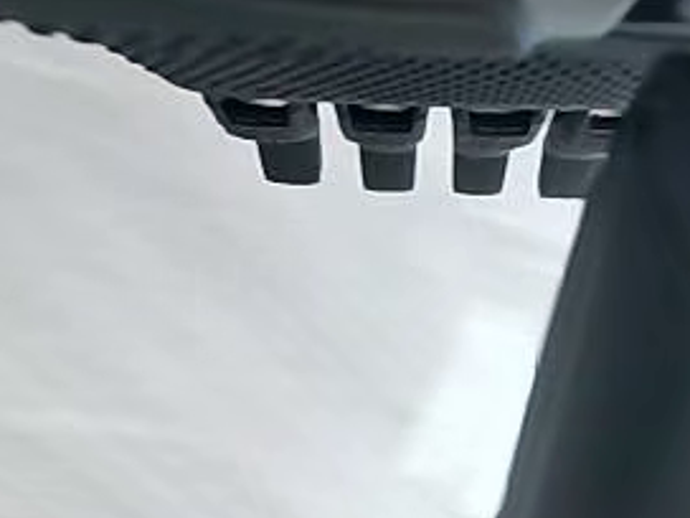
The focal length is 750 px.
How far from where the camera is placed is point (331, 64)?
78 millimetres

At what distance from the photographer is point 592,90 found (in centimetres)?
6.6

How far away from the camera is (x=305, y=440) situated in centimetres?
81.4

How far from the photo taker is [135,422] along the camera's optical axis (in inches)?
27.85

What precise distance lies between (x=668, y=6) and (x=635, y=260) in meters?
0.02

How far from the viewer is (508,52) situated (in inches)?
2.46

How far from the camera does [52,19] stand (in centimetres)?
6.6

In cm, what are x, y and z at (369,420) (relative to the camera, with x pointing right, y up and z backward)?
(2.9, -18.8, -87.5)

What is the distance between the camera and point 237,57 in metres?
0.08

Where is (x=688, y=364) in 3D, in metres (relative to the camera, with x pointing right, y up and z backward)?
(0.023, -0.007, -0.048)

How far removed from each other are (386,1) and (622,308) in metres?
0.03

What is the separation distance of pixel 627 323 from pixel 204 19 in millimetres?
42

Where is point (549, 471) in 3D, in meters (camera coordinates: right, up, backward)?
(0.017, -0.017, -0.060)

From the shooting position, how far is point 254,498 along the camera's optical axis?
763mm

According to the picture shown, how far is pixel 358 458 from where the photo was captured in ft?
2.79
